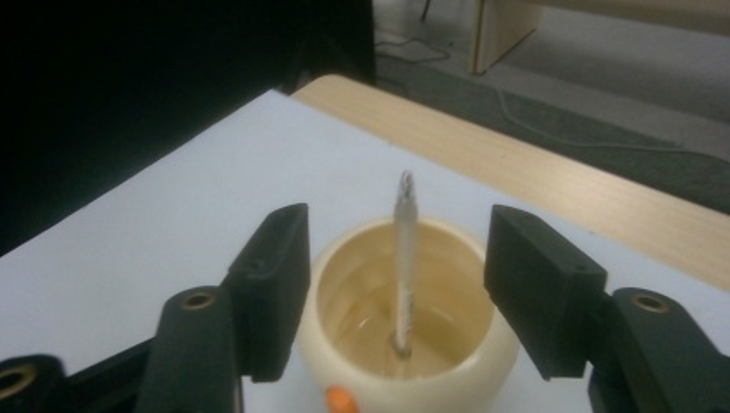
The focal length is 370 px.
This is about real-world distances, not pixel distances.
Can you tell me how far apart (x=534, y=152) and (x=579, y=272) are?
0.354 metres

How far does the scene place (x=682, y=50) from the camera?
163.8 cm

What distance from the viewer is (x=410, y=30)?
203.7 centimetres

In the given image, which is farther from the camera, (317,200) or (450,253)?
(317,200)

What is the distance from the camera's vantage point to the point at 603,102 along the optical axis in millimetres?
1467

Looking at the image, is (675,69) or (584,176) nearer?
(584,176)

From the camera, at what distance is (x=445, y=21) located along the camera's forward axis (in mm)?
2054

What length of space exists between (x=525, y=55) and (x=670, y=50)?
61.1 cm

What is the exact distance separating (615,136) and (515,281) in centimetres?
154.6

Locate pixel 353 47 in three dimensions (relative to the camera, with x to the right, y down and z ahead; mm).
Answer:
(-37, -611, 1417)

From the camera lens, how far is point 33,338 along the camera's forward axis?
0.928ft

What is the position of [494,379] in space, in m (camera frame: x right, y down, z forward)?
(0.051, 0.067, 0.144)

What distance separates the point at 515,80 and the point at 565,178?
4.738 feet

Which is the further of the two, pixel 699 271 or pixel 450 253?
pixel 699 271

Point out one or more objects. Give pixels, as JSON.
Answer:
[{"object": "pen", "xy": [405, 258]}]

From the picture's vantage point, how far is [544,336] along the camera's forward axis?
0.075 m

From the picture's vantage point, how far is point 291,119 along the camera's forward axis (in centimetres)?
43.7

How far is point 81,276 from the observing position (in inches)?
12.49
